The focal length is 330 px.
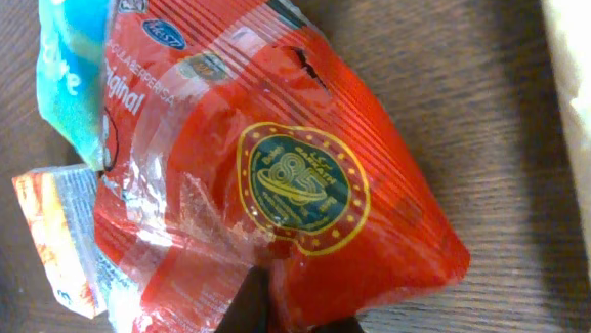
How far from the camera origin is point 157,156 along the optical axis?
0.086m

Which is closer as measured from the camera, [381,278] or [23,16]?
[381,278]

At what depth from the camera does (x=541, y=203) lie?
77mm

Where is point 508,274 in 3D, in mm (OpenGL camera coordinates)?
(54, -27, -84)

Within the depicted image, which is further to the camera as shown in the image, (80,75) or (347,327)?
(80,75)

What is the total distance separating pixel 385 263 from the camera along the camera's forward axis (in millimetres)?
68

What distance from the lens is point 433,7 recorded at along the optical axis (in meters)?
0.080

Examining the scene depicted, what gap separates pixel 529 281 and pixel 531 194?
22mm

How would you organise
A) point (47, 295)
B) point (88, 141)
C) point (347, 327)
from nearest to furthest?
point (347, 327)
point (88, 141)
point (47, 295)

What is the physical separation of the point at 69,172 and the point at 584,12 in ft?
0.586

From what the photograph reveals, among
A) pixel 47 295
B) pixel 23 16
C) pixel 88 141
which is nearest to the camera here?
pixel 88 141

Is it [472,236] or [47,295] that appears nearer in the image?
[472,236]

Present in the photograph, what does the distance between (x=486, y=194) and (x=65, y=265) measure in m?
0.181

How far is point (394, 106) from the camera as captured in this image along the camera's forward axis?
0.090 m

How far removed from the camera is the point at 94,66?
0.106 meters

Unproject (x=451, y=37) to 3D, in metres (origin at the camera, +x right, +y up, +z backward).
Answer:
(0.037, 0.031, -0.080)

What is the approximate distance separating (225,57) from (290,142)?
2.8 centimetres

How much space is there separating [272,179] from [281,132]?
0.035 ft

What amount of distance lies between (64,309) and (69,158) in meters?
0.143

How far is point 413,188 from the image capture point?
7.2 centimetres

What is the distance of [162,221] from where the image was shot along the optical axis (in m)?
0.091

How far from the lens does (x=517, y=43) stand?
0.240 feet

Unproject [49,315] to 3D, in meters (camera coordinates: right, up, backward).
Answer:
(-0.214, -0.129, -0.283)
